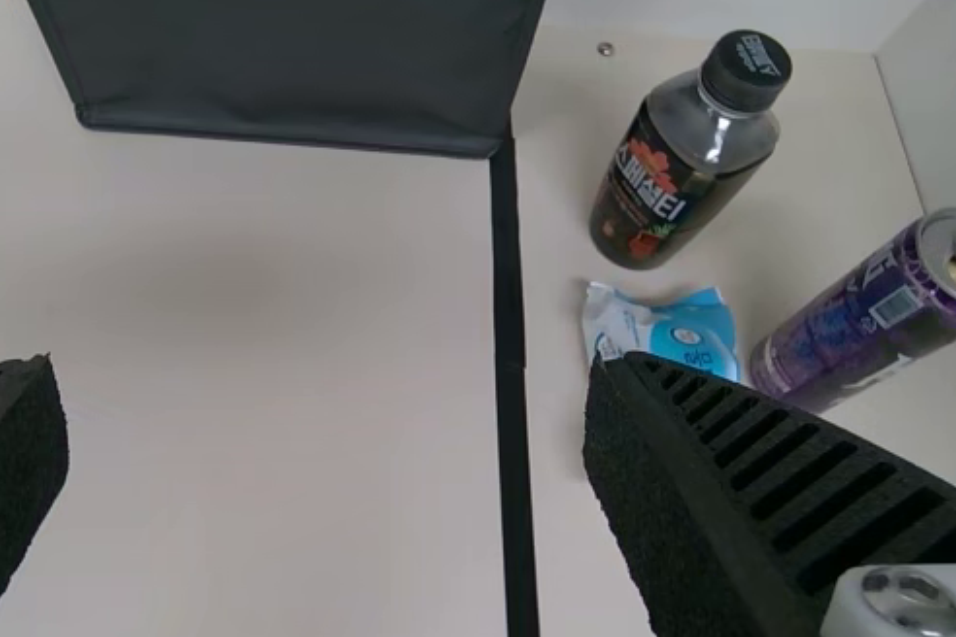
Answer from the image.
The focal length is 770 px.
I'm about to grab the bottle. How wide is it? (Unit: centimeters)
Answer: About 7.2 cm.
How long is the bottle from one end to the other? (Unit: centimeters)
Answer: About 16.5 cm.
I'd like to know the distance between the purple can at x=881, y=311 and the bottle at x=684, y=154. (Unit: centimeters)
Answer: About 12.5 cm.
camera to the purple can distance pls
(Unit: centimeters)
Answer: About 37.6 cm.
